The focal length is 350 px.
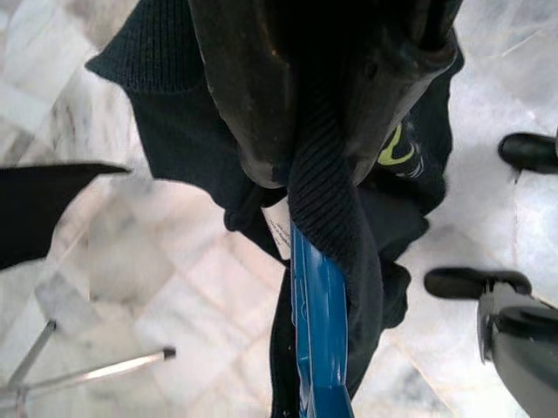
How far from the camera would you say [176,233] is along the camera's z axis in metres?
0.944

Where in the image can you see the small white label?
(281,228)

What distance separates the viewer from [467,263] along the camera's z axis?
0.705 m

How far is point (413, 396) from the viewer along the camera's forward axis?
29.88 inches

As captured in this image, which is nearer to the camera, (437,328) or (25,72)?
(437,328)

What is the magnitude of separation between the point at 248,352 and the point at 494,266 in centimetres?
61.3

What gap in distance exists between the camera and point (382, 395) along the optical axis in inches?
30.99

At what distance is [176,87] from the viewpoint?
7.7cm

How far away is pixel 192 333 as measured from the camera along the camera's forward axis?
0.951 m

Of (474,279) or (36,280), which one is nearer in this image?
(474,279)

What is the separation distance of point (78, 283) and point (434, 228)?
3.325 feet

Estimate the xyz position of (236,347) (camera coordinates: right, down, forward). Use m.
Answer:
(-0.112, 0.350, 0.915)

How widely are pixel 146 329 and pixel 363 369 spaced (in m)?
0.974

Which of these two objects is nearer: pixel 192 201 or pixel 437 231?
pixel 437 231

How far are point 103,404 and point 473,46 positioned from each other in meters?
1.361

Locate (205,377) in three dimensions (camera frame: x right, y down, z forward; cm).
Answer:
(-20.4, 44.6, 95.1)

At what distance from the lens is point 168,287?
3.155 ft

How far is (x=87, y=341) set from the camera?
1.064 metres
